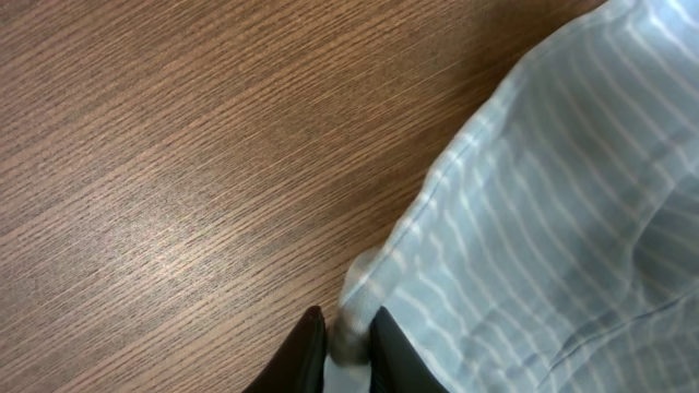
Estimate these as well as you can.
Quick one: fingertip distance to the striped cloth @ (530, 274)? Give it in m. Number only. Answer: 0.093
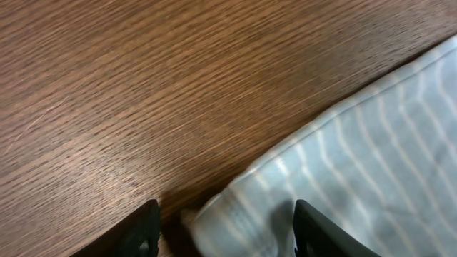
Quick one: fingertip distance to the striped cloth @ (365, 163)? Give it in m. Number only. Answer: 0.066
